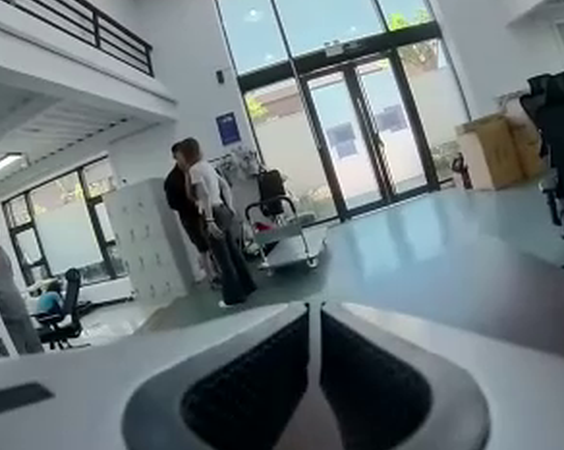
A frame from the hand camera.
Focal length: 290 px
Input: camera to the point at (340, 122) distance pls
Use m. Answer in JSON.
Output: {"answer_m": 4.52}
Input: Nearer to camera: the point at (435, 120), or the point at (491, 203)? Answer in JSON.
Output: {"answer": "point at (491, 203)"}
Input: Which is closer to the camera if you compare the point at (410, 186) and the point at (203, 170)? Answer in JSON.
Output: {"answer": "point at (203, 170)"}
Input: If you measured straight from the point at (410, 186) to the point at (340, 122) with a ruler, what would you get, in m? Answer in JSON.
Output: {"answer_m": 1.63}
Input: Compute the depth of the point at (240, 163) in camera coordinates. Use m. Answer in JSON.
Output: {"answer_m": 4.18}
